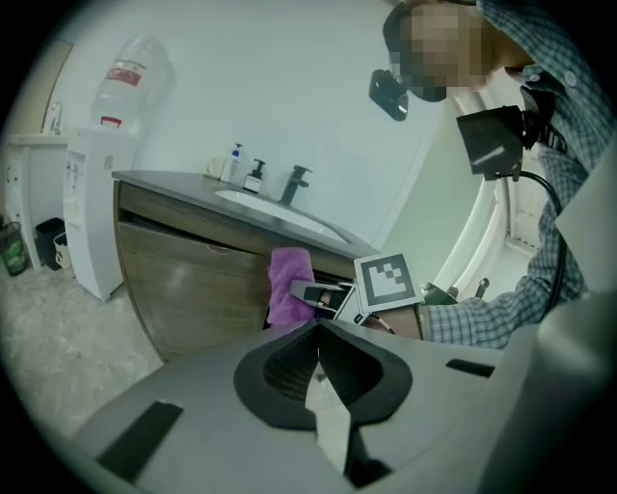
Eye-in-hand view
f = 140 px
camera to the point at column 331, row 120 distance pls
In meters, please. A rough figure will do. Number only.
0.57

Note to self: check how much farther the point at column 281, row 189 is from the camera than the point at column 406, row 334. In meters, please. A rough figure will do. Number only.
0.53

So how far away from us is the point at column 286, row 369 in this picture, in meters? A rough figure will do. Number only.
0.07

